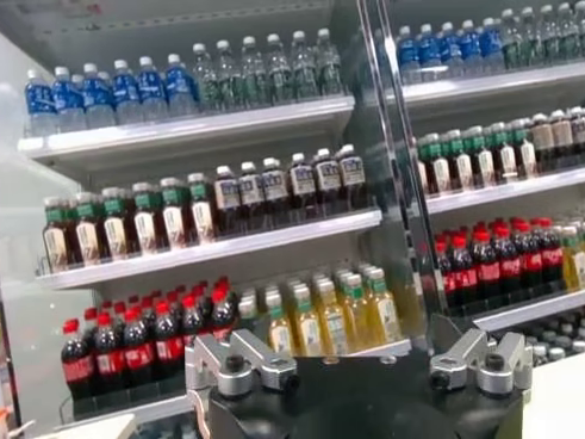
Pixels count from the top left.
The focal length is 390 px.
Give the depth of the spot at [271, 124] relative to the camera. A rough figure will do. About 114 cm
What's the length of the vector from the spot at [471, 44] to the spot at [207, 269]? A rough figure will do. About 110 cm
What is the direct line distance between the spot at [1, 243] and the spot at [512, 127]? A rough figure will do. About 141 cm
